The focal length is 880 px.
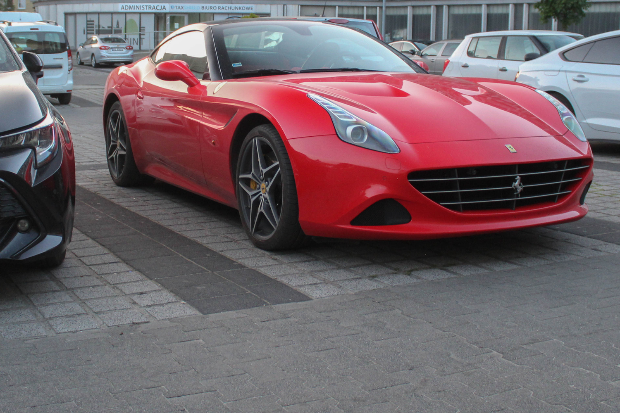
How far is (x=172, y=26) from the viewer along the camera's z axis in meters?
54.8

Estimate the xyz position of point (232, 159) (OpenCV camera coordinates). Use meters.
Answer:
(-0.49, -0.29, 5.49)

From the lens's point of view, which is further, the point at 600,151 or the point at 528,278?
the point at 600,151

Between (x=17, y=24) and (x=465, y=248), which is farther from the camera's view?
(x=17, y=24)

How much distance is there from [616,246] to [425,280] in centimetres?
149

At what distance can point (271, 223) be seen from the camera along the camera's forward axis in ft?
16.9

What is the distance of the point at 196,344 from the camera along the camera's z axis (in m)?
3.58

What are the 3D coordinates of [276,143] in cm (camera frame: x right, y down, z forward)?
(-19, -36, 499)

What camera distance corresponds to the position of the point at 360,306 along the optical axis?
13.6ft

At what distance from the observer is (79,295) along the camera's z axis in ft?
13.9

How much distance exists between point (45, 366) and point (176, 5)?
53.5 m

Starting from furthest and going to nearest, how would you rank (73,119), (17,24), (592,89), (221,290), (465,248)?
(17,24), (73,119), (592,89), (465,248), (221,290)

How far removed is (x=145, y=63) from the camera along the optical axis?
737cm

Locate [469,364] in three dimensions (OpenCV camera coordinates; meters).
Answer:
(0.60, 0.59, 3.38)

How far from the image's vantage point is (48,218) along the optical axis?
406cm

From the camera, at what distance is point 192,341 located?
361 centimetres

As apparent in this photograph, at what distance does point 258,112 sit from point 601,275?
209cm

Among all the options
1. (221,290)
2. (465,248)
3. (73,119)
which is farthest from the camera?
(73,119)

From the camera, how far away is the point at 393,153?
15.1 ft

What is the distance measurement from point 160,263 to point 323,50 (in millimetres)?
2071

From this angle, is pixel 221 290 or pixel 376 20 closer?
pixel 221 290

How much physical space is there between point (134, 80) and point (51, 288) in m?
3.13

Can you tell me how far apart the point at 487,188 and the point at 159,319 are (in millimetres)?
1906
